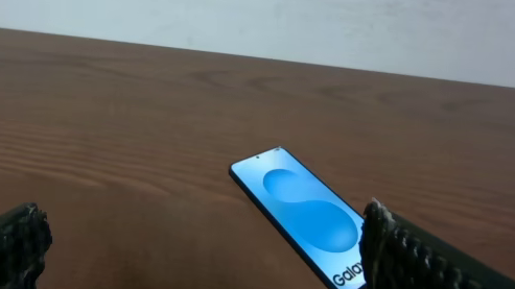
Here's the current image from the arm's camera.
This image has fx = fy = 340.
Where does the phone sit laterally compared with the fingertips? Right 3.8 inches
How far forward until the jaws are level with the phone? Approx. 6.0 inches
